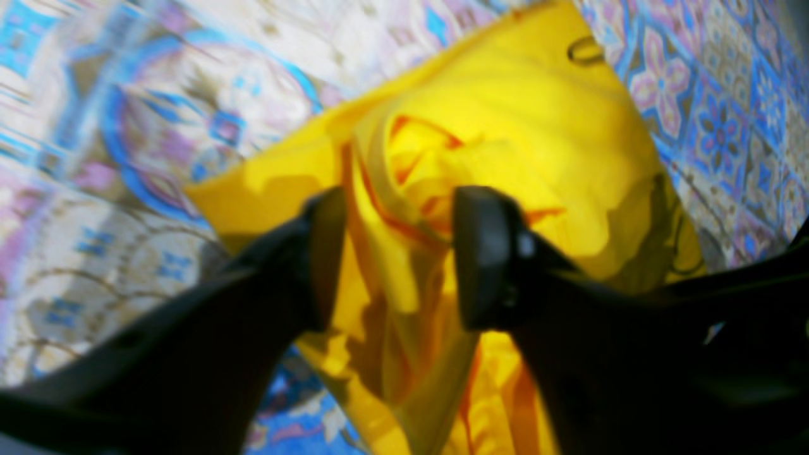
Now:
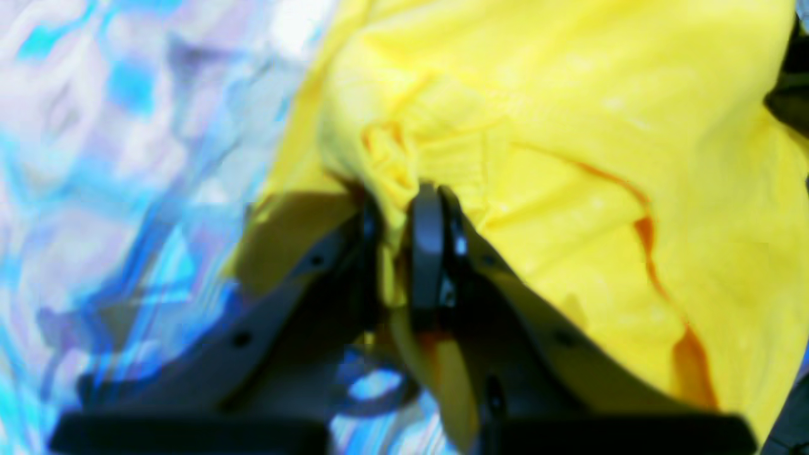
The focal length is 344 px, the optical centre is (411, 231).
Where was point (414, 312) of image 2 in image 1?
moved
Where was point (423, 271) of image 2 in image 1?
moved
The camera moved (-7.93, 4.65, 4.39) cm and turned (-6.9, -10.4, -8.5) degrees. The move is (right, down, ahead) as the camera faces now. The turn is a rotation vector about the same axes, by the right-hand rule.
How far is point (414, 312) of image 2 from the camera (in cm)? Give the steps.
Same point in image 1: it moved, so can't triangulate
Estimated depth ≈ 10.0 cm
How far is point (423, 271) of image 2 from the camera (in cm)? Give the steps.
Same point in image 1: it moved, so can't triangulate
Estimated depth ≈ 9.5 cm
